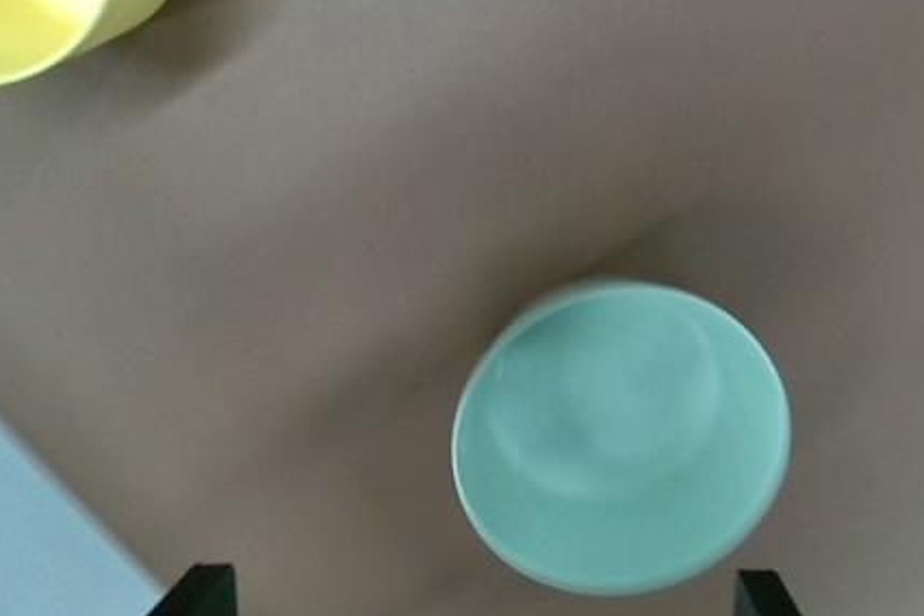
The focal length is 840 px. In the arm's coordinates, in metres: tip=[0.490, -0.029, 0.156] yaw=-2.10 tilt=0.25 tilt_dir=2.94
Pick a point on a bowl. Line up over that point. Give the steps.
Bowl: at (623, 441)
Going straight down, the gripper lands at: (478, 292)
Gap right in the image ≈ 0.057 m
Gap up in the image ≈ -0.068 m
Image right, in the arm's axes = (cos(yaw), sin(yaw)) = (cos(-2.10), sin(-2.10)) = (-0.505, -0.863)
Image up, in the arm's axes = (-sin(yaw), cos(yaw)) = (0.863, -0.505)
Move = gap right * image right + gap up * image up = 0.057 * (-0.505, -0.863) + (-0.068) * (0.863, -0.505) = (-0.087, -0.015) m
Goal = tip + move = (0.490, -0.029) + (-0.087, -0.015) = (0.403, -0.044) m
Distance to move = sqrt((-0.087)^2 + (-0.015)^2) = 0.088 m
Already lined up (within 0.02 m)? 0.088 >= 0.02, so no
